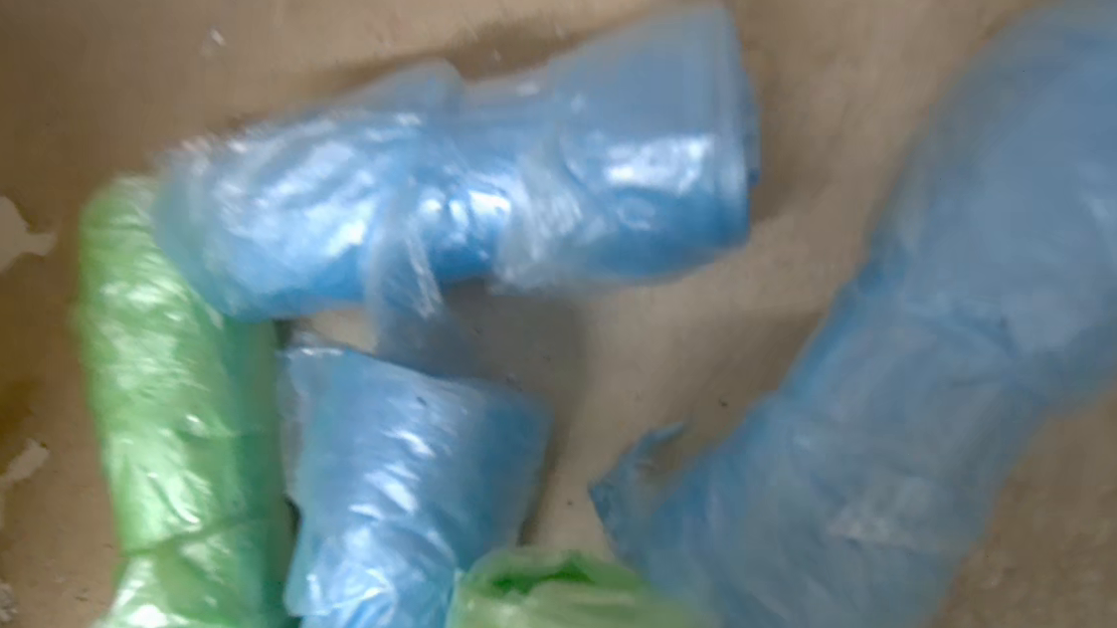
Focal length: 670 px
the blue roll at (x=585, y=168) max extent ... 4.1 inches
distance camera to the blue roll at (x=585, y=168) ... 4.1 inches
